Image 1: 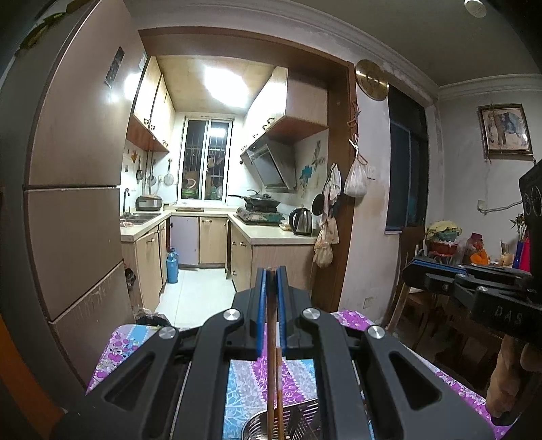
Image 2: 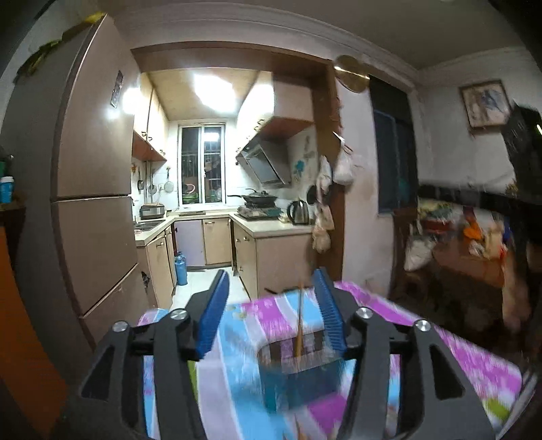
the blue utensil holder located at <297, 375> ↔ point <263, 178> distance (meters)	2.51
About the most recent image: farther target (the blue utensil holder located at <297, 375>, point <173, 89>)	point <173, 89>
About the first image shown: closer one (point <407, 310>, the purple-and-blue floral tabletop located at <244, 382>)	purple-and-blue floral tabletop located at <244, 382>
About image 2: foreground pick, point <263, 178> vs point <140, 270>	point <140, 270>
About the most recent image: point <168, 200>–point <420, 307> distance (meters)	3.47
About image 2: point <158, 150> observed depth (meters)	2.22
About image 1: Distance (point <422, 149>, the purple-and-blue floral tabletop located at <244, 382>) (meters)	2.34
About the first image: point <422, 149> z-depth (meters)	1.63
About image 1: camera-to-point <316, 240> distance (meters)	1.54
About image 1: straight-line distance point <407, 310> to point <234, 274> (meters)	1.80
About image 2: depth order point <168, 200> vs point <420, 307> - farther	point <168, 200>
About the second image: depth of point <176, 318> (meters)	0.07
